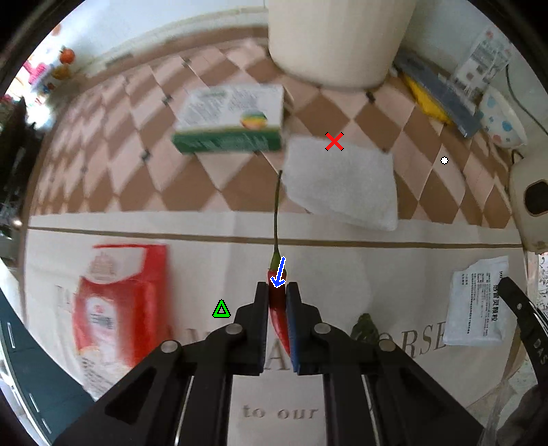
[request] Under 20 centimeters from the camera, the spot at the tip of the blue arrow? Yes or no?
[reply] yes
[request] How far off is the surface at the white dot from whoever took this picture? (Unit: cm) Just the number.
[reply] 18.5
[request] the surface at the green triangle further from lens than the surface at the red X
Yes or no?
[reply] no
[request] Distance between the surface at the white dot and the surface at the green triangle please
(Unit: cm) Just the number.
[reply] 29.9
